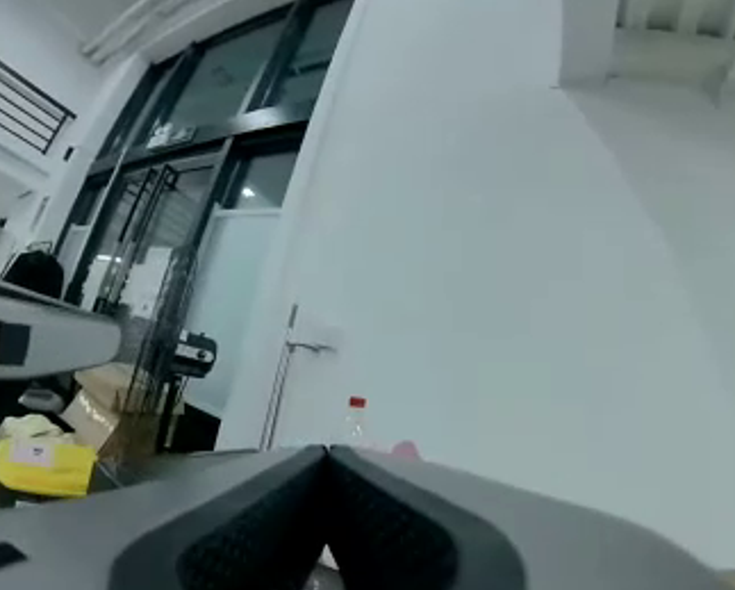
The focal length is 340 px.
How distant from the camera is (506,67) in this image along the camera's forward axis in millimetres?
1290

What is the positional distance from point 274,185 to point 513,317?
1.708m

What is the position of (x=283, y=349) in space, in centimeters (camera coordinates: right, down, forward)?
(-31.0, 20.4, 123.4)

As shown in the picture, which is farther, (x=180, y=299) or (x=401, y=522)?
(x=180, y=299)

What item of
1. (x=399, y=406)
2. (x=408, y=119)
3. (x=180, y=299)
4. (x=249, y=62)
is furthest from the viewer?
(x=249, y=62)

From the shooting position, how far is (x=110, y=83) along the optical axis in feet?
10.679

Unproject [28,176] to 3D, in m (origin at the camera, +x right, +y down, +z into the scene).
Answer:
(-4.152, -1.451, 2.923)

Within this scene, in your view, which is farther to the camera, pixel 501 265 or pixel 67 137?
pixel 67 137

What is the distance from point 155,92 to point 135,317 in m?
2.958

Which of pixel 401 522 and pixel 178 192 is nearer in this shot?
pixel 401 522

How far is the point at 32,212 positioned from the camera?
283.6 centimetres

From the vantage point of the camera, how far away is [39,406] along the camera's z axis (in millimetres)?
1177

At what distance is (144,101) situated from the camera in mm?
3387

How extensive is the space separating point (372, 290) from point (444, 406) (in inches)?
17.96

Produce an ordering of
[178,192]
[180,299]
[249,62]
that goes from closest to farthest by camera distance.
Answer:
1. [180,299]
2. [178,192]
3. [249,62]

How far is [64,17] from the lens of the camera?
2.799m

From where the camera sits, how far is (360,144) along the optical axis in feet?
4.674

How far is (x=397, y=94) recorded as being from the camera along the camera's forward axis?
4.751 feet

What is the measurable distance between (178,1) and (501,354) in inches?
188.10

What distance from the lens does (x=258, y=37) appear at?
9.444 feet

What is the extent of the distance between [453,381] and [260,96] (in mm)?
2508

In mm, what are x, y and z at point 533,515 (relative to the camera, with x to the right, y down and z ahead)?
(38, 50, 68)

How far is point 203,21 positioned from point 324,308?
3.953 meters
